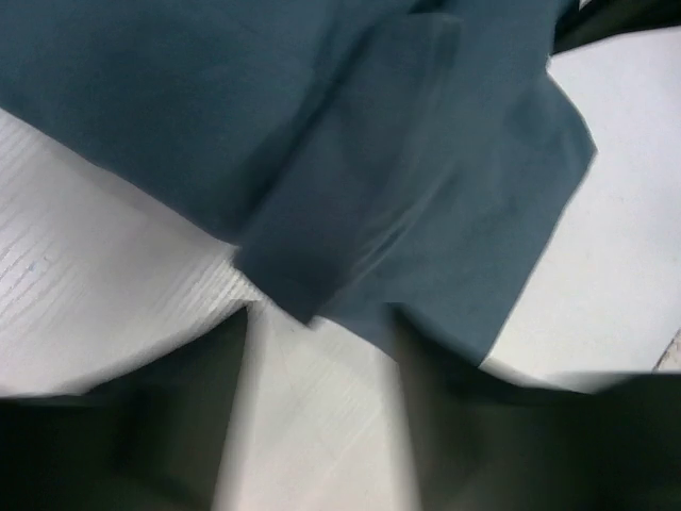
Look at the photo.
### What's the horizontal offset of the blue fabric at 386,149 from the tool tip in this view? Reply in plain English.
Probably 1.0 inches to the right.

### How far is it, along the gripper's heading, from the fingertips to the blue fabric at 386,149? Reply in plain English.
Around 2.5 inches forward.

